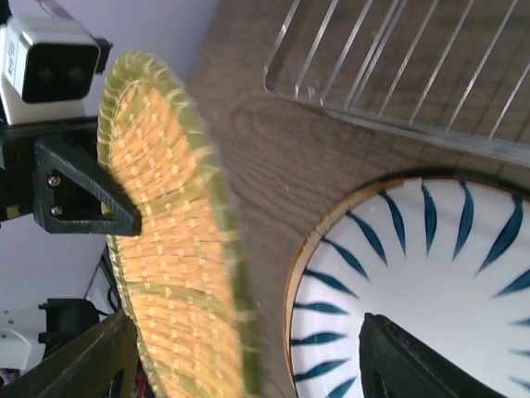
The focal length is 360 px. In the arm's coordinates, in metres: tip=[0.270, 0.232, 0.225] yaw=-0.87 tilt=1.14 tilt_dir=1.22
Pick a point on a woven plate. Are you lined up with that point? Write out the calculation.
Woven plate: pixel (182, 275)
Going straight down, the gripper lands at: (476, 362)
Error right in the image ~ -0.074 m
Error up in the image ~ 0.036 m
Image right, in the arm's axes = (cos(yaw), sin(yaw)) = (cos(-0.87), sin(-0.87)) = (0.645, -0.764)
Image up, in the arm's axes = (-sin(yaw), cos(yaw)) = (0.764, 0.645)
Move = error right * image right + error up * image up = -0.074 * (0.645, -0.764) + 0.036 * (0.764, 0.645) = (-0.020, 0.080) m
Goal = tip + move = (0.270, 0.232) + (-0.020, 0.080) = (0.250, 0.312) m
Length of the move = sqrt((-0.020)**2 + 0.080**2) = 0.082 m
Lined up (within 0.02 m)? 0.082 >= 0.02, so no
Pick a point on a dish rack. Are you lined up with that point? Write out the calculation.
Dish rack: pixel (428, 61)
Going straight down, the gripper lands at: (476, 362)
Error right in the image ~ 0.016 m, after correcting for the viewing angle (in raw pixels, the point is left of the landing spot)
Error up in the image ~ 0.240 m
Image right, in the arm's axes = (cos(yaw), sin(yaw)) = (cos(-0.87), sin(-0.87)) = (0.645, -0.764)
Image up, in the arm's axes = (-sin(yaw), cos(yaw)) = (0.764, 0.645)
Move = error right * image right + error up * image up = 0.016 * (0.645, -0.764) + 0.240 * (0.764, 0.645) = (0.194, 0.143) m
Goal = tip + move = (0.270, 0.232) + (0.194, 0.143) = (0.464, 0.375) m
Length of the move = sqrt(0.194**2 + 0.143**2) = 0.241 m
Lined up (within 0.02 m)? 0.241 >= 0.02, so no
